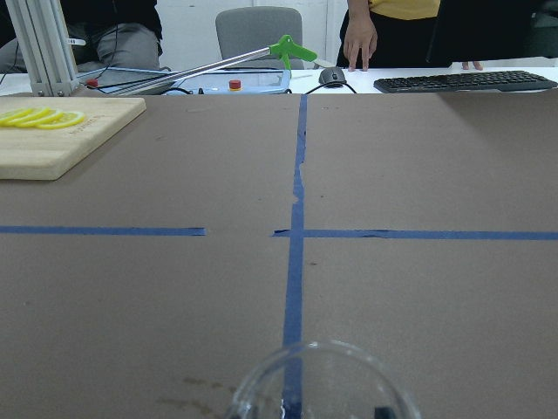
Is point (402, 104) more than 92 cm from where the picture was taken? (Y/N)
N
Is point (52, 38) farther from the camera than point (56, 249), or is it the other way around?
point (52, 38)
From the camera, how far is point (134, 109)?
55.5 cm
